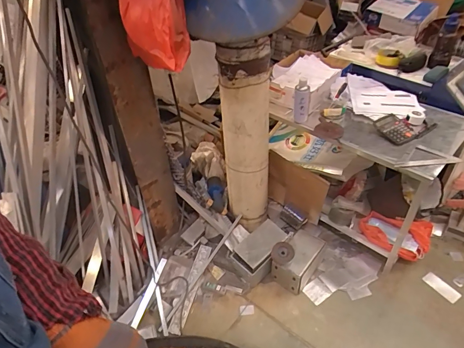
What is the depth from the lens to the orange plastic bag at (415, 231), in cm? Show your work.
Edge pixels: (359, 228), (430, 241)
Real size across the line of sight: about 33.5 cm
Apparent size = sqrt((430 - 359)^2 + (241 - 228)^2) = 72 px
Focal length: about 340 px
Distance = focal length * real size / apparent size = 340 * 33.5 / 72 = 158.2 cm
